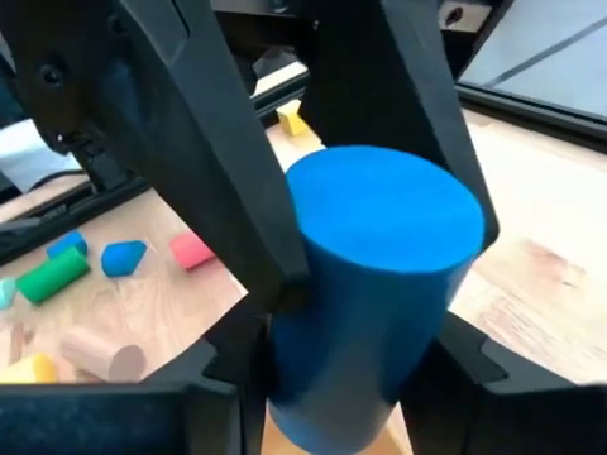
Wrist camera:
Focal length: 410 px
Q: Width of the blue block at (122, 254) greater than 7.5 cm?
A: No.
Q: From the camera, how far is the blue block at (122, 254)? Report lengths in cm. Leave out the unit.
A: 38.7
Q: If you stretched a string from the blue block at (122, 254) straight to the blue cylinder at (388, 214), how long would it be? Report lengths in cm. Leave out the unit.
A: 37.6
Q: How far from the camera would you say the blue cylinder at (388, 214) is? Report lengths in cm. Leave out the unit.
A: 5.5
